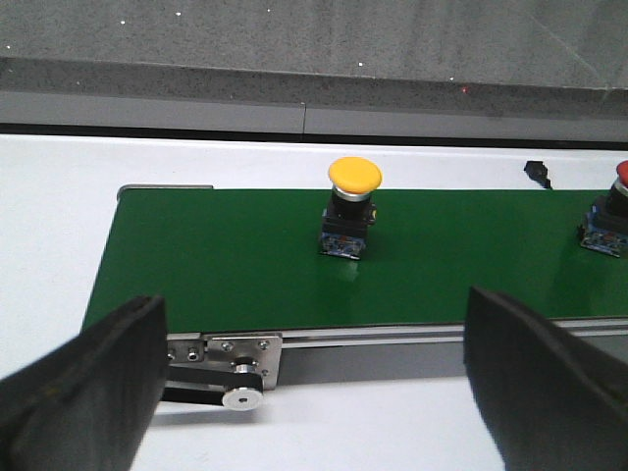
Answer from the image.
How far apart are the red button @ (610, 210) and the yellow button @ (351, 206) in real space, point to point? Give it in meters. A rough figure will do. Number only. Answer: 0.22
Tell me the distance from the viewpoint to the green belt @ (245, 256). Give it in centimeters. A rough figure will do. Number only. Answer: 37
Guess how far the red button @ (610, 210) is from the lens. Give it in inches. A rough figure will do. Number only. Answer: 15
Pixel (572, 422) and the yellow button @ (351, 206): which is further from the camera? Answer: yellow button @ (351, 206)
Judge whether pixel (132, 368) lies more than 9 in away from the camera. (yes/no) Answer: no
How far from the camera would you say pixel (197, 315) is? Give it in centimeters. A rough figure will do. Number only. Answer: 32
